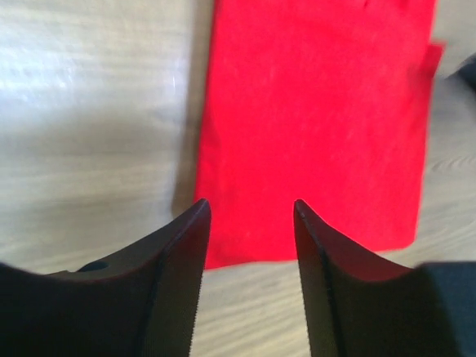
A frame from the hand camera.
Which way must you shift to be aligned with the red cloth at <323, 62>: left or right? Right.
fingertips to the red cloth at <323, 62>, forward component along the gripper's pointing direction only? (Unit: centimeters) 14.3 cm.
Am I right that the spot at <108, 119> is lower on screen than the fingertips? No.
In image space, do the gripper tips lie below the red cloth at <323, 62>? Yes.
